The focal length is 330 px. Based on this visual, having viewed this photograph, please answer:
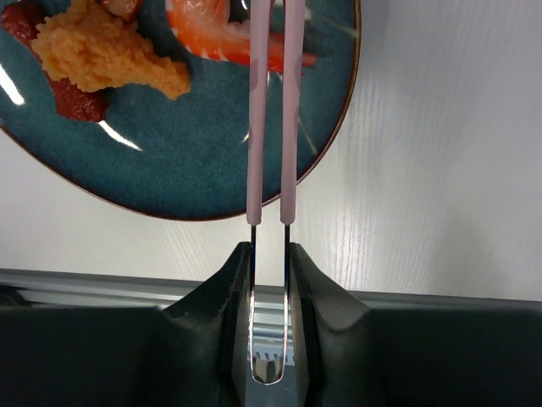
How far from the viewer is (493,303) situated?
0.275 m

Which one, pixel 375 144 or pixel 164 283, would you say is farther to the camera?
pixel 164 283

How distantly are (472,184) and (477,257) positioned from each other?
0.231ft

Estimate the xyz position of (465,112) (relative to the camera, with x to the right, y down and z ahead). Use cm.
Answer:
(10.3, -5.1, 17.7)

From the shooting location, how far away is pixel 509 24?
0.148 m

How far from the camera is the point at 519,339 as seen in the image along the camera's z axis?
1.23 inches

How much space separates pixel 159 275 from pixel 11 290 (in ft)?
0.722

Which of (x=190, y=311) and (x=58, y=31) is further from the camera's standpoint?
(x=58, y=31)

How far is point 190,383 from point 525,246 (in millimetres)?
263

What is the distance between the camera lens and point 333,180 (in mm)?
220

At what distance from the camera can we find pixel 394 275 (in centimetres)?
27.1

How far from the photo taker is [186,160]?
212mm

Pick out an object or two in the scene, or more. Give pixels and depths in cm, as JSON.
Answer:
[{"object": "teal plate", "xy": [204, 170], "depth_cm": 21.2}]

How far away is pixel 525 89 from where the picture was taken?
16.4 centimetres

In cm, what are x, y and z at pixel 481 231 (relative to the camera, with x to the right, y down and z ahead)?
(14.3, 1.7, 22.7)

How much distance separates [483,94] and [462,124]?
18mm

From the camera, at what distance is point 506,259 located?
0.240 m

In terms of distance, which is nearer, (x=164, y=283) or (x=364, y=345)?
(x=364, y=345)
